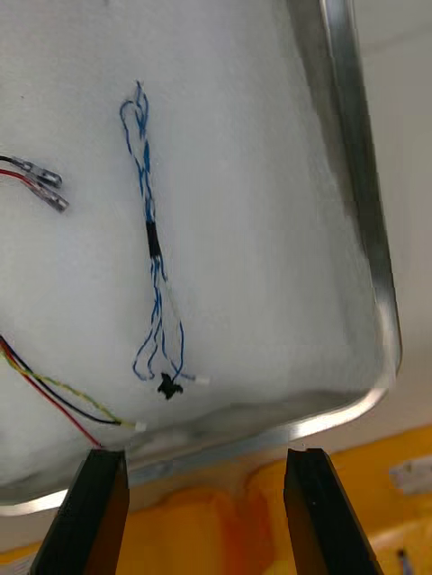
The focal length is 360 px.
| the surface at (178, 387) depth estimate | 8.2 inches |
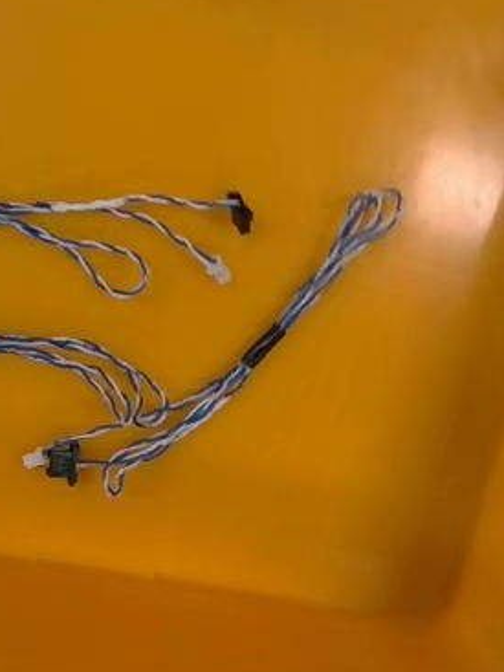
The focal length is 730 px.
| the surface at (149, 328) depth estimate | 9.7 inches |
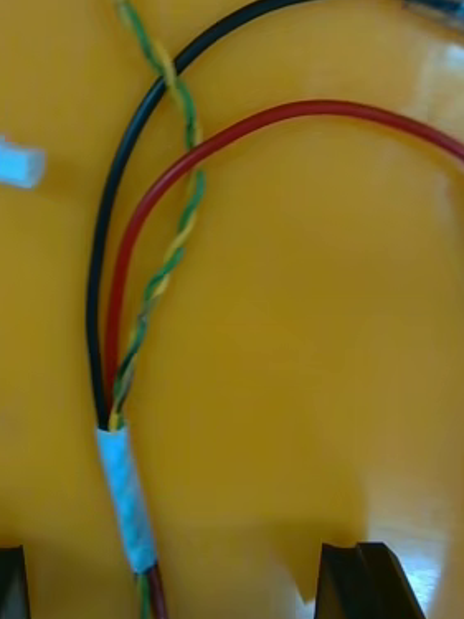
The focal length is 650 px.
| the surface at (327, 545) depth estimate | 4.3 inches |
